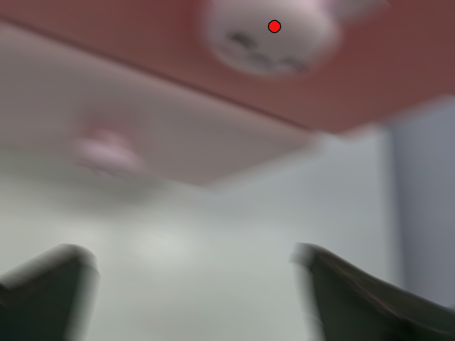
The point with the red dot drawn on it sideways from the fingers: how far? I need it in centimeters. Something like 3.0 cm to the right.
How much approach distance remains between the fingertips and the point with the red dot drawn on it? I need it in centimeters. Roughly 6.6 cm.
